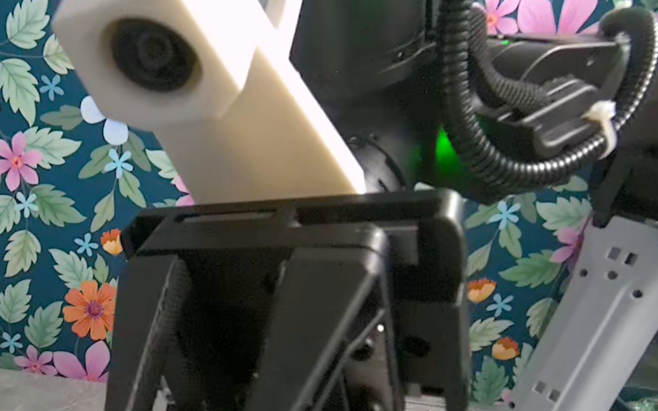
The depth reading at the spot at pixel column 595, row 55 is 27 centimeters.
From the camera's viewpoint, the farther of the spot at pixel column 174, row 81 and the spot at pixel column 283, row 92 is the spot at pixel column 283, row 92.
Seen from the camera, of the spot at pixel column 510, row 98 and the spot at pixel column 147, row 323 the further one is the spot at pixel column 510, row 98.
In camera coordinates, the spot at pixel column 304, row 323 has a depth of 12 centimeters.
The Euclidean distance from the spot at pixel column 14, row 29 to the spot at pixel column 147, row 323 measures 58 centimeters.
